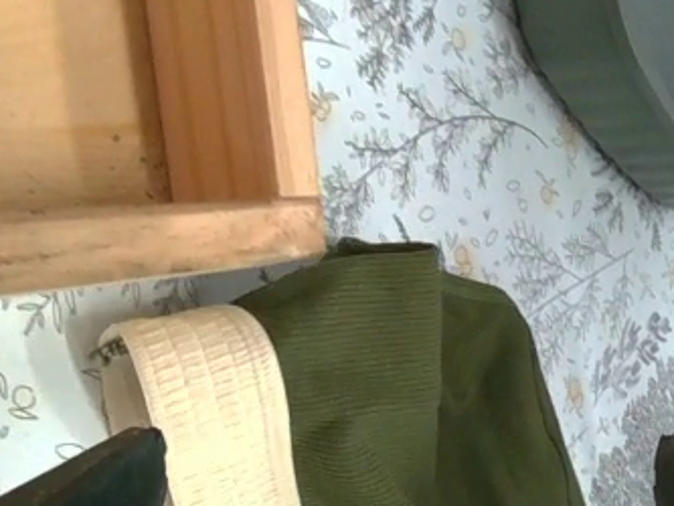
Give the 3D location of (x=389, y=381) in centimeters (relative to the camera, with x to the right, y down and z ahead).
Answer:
(1.7, 4.2, 27.9)

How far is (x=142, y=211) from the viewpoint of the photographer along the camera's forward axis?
198mm

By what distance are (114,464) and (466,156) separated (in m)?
0.276

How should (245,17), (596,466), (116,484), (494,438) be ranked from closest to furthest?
(116,484), (245,17), (494,438), (596,466)

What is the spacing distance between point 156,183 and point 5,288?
0.292 ft

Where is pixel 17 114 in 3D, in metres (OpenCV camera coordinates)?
(-0.080, -0.034, 0.233)

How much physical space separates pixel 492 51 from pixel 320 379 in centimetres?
20.1

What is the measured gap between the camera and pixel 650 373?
48.8 cm

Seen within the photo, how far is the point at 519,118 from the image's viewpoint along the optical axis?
0.412 m

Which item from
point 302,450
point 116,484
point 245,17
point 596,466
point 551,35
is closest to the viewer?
point 116,484

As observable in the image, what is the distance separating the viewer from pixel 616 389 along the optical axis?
0.457 m

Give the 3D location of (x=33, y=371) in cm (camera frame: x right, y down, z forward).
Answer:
(-7.8, 3.1, 23.2)

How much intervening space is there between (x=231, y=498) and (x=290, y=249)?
7.3 cm

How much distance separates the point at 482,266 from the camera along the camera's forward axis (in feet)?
1.244

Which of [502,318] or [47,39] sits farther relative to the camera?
[502,318]

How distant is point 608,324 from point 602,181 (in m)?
0.078

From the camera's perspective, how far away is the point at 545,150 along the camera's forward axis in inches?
16.74

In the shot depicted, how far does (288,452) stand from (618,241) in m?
0.286

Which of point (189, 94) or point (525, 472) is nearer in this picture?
point (189, 94)

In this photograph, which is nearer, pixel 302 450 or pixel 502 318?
pixel 302 450

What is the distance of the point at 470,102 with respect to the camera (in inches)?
15.11

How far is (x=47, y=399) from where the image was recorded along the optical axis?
23.4 cm

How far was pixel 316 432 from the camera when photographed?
0.884 feet
